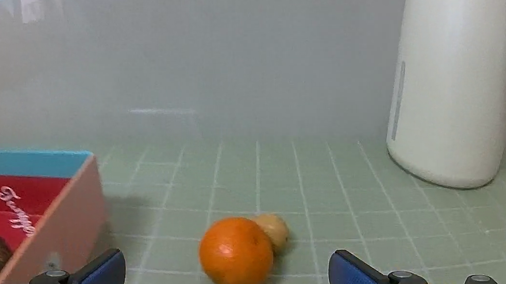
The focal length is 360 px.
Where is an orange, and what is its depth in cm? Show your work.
Pixel: (236, 254)
Opposite edges: (210, 227), (264, 282)
Size in pixels = sqrt((264 - 210)^2 + (282 - 227)^2) = 77 px
Real size: about 4.2 cm
Distance from the camera = focal length * real size / size in pixels = 360 * 4.2 / 77 = 19.6 cm
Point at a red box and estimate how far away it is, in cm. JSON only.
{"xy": [55, 221], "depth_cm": 17.3}
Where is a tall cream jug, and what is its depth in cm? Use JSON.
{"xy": [459, 62], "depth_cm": 23.9}
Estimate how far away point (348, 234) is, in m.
0.24
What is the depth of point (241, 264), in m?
0.18
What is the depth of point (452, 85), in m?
0.25
